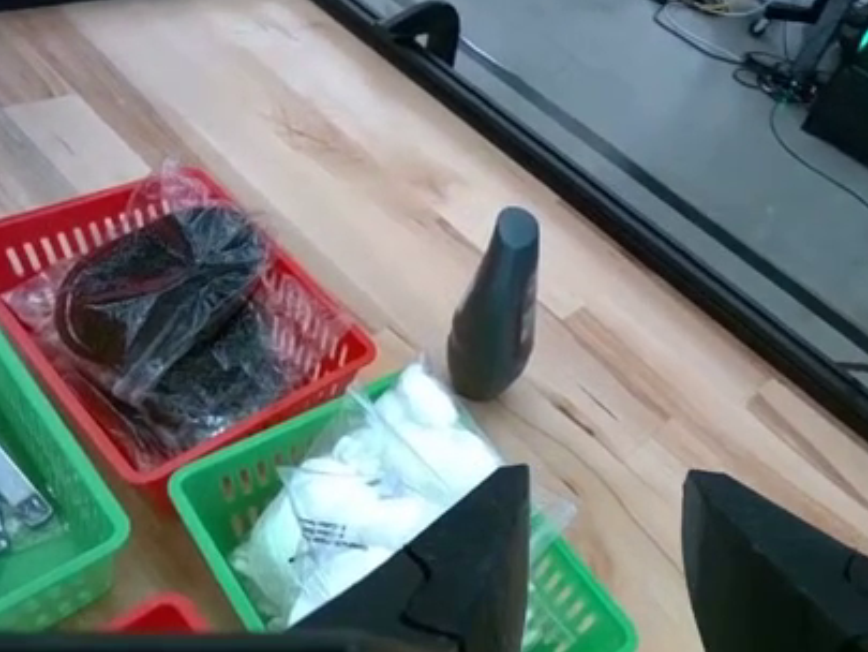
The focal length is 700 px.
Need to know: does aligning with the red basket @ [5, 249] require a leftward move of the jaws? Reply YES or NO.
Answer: YES
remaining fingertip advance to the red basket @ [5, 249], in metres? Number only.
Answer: 0.211
